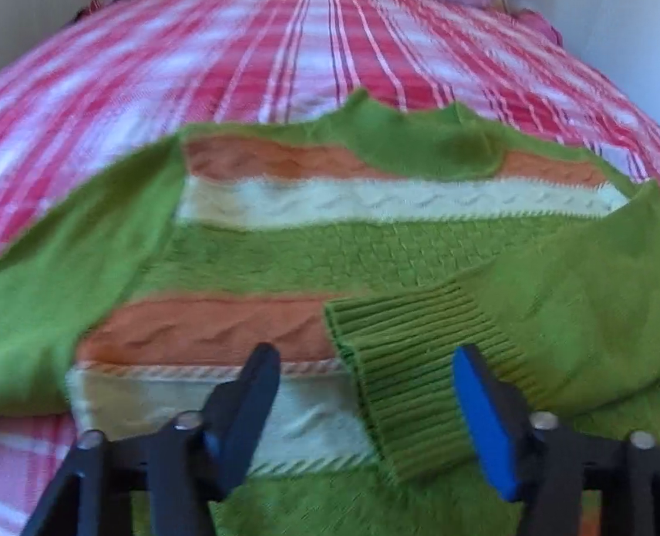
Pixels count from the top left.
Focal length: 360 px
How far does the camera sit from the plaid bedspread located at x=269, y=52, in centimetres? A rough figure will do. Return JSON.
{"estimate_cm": 37}
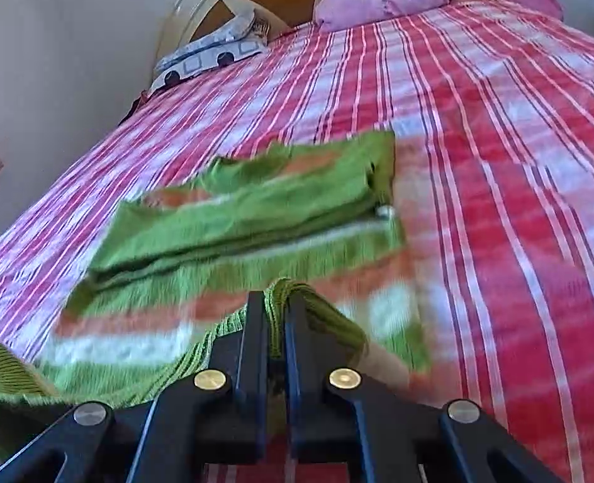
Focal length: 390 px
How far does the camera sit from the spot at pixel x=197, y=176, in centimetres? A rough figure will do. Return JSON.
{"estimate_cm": 62}
